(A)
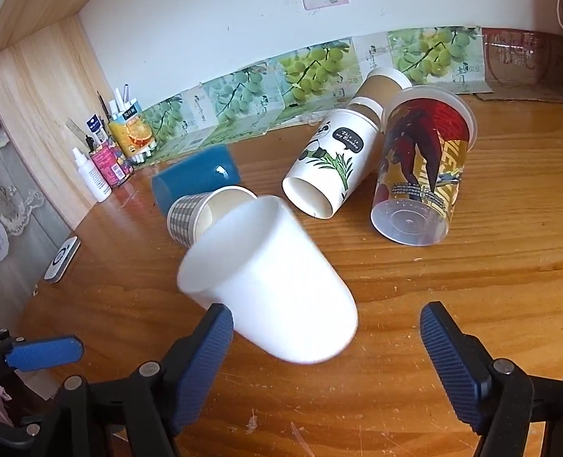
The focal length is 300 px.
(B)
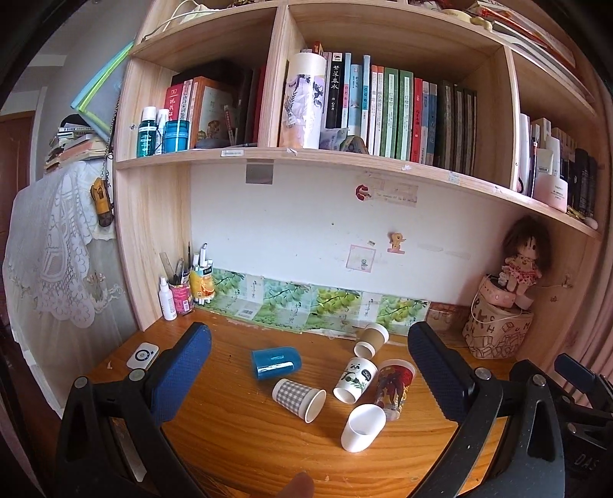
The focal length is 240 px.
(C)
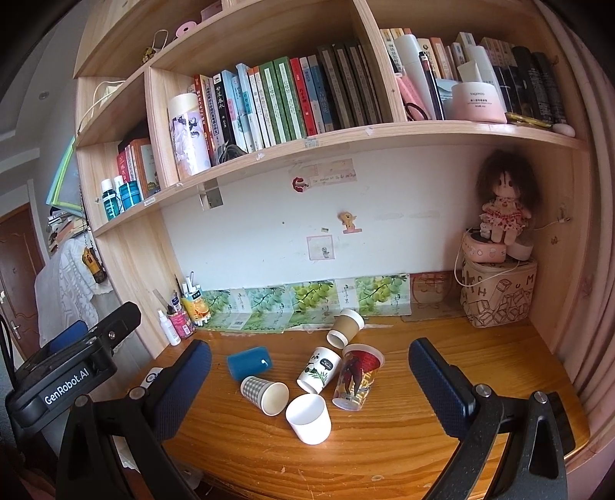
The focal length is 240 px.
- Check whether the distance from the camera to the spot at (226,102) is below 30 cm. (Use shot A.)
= no
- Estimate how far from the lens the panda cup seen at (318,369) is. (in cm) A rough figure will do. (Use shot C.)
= 44
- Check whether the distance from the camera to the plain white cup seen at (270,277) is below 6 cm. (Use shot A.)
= no
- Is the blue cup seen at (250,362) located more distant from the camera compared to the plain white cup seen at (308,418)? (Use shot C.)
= yes
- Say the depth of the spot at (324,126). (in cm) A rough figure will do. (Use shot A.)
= 25
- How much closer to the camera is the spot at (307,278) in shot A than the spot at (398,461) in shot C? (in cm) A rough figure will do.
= 13
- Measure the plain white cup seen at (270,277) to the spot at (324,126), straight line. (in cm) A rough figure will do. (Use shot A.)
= 18
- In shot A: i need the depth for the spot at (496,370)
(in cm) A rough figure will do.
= 6
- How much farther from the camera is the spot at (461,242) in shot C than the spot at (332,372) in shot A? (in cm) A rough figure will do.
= 34
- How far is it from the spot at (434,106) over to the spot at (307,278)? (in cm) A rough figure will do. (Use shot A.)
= 17
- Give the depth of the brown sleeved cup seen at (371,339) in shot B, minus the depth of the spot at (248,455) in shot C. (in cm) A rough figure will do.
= 21
